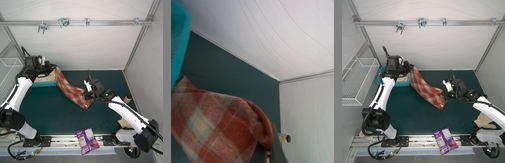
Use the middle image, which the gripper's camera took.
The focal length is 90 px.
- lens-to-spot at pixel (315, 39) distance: 36.2 cm
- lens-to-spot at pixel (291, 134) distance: 72.8 cm
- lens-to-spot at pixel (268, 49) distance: 47.3 cm
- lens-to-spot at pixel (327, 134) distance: 55.8 cm
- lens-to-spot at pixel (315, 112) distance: 63.9 cm
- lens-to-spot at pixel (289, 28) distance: 33.6 cm
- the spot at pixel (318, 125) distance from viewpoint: 60.7 cm
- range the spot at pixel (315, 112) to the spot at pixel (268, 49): 57.6 cm
